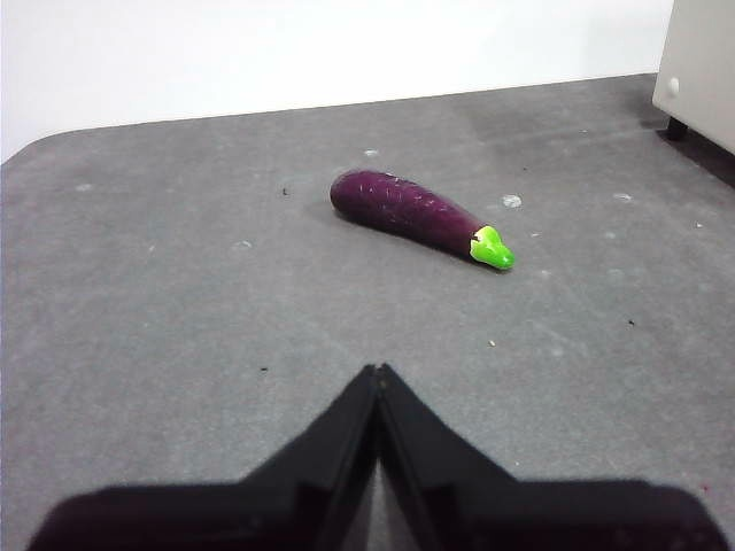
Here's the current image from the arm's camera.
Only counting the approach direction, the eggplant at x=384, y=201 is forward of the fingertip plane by 29.2 cm.
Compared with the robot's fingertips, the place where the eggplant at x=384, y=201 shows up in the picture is higher.
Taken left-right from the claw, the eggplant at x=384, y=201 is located 0.5 cm to the right.
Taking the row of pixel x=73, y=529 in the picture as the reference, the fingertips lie above it.
